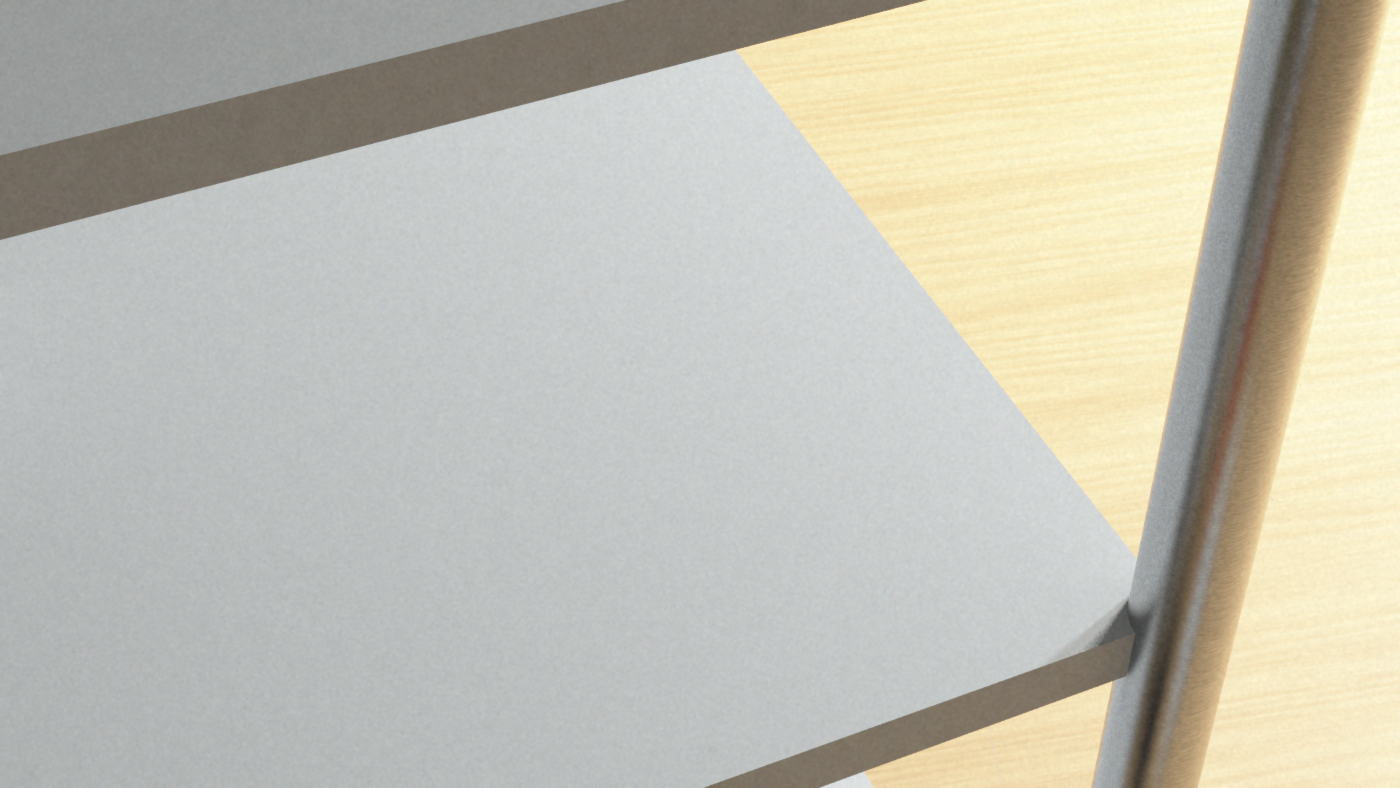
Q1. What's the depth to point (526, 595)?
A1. 39.4 cm

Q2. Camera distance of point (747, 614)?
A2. 39.2 cm

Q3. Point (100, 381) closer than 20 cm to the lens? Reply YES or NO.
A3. NO

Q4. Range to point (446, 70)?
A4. 26.4 cm

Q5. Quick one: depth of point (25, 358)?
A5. 43.0 cm

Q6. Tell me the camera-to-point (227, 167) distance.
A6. 26.0 cm

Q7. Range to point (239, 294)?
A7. 44.3 cm

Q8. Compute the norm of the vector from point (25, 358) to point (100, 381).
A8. 1.4 cm

